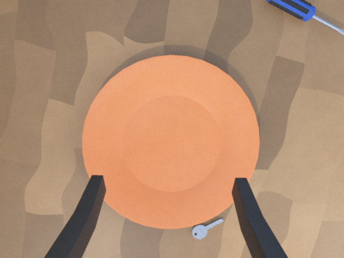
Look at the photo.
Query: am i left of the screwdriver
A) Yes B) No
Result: A) Yes
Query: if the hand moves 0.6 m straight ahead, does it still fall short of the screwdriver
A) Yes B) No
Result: B) No
